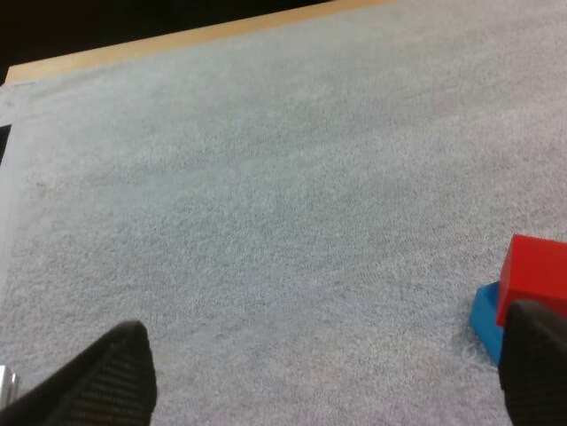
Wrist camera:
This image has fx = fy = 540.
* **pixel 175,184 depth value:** 394 millimetres
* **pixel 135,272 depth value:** 340 millimetres
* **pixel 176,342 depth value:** 300 millimetres
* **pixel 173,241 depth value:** 354 millimetres
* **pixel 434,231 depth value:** 324 millimetres
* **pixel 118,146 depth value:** 439 millimetres
